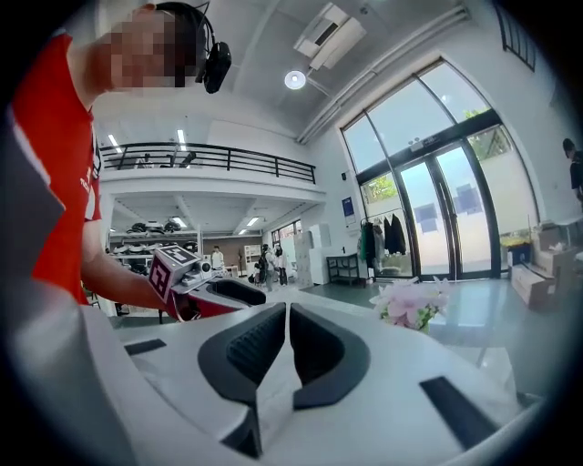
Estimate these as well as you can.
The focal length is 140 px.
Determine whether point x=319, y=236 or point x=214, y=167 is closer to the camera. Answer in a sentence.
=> Between point x=214, y=167 and point x=319, y=236, the nearer to the camera turns out to be point x=214, y=167.
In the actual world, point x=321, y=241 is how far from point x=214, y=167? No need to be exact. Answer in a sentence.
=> A straight line from point x=321, y=241 to point x=214, y=167 would be 2.9 m long.
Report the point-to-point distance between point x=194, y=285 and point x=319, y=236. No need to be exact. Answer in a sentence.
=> As the crow flies, point x=194, y=285 to point x=319, y=236 is 3.3 m.
